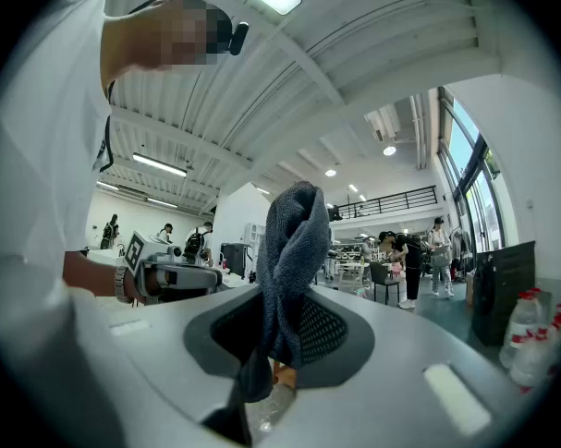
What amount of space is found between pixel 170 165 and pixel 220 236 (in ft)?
6.899

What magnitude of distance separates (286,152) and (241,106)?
93.0 cm

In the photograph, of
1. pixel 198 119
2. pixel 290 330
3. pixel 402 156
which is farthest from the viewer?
pixel 402 156

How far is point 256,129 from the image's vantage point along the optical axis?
184.2 centimetres

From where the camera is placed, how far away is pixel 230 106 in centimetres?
143.9

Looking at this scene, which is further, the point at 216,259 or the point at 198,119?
the point at 216,259

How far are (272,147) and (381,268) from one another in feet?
9.176

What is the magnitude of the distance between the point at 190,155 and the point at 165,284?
3.200m

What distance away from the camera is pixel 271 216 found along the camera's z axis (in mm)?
117

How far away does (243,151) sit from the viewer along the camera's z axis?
235.1 cm

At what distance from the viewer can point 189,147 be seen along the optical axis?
86.46 inches

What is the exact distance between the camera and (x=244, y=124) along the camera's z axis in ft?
5.707

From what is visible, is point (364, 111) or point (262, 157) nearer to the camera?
point (364, 111)

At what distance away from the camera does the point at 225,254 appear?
10.977ft

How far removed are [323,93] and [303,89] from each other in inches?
9.50

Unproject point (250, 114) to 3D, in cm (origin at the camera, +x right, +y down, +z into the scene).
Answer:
(-42.1, -148.1, 156.1)

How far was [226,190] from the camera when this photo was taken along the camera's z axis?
3.566 meters

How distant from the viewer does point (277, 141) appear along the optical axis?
201.0cm

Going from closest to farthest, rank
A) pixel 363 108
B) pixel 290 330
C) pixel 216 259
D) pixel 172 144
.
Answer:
1. pixel 290 330
2. pixel 363 108
3. pixel 172 144
4. pixel 216 259

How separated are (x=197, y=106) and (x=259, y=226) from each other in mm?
3950

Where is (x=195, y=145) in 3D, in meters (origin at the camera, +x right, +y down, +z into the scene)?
(-1.409, -1.278, 1.905)

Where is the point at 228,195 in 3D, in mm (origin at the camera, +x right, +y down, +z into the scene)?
(-1482, -812, 3814)

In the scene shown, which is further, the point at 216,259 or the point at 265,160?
the point at 216,259
